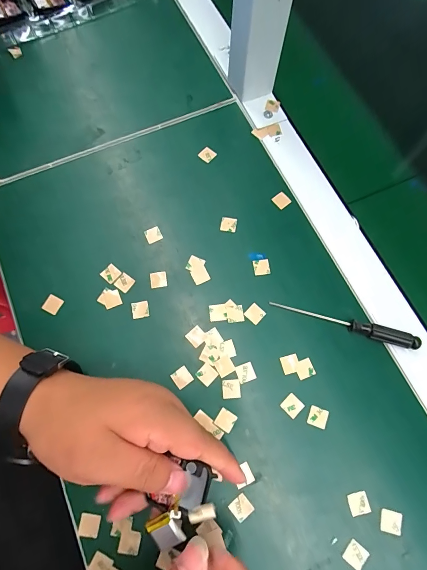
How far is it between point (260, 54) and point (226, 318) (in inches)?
10.50

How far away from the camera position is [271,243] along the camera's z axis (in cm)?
33.5

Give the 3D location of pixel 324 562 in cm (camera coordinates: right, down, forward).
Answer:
(8.4, 21.0, 25.1)

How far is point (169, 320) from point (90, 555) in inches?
7.44

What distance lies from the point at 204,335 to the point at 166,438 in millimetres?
107

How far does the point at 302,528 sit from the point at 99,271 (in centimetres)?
27.8

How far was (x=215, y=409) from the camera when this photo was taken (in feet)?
0.935

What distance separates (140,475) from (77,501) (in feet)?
0.326

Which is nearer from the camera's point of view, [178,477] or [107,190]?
[178,477]

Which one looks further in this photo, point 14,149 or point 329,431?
point 14,149

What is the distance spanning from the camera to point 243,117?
378 mm

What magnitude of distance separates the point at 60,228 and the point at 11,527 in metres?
0.253

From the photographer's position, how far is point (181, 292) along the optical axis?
317 mm

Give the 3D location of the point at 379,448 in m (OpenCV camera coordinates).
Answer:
(0.137, 0.135, 0.274)

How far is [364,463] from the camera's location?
0.890 feet

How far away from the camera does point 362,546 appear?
25.5 cm

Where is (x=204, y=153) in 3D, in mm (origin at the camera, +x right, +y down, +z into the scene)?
(-10, -143, 360)

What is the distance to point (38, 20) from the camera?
1.305 feet

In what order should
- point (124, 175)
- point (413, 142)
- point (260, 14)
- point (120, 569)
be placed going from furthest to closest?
point (413, 142) → point (124, 175) → point (260, 14) → point (120, 569)

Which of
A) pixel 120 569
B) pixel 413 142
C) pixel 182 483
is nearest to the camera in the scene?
pixel 182 483

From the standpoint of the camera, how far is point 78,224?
342 millimetres

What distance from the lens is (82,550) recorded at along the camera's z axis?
25.4 cm

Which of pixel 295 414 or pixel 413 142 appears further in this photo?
pixel 413 142
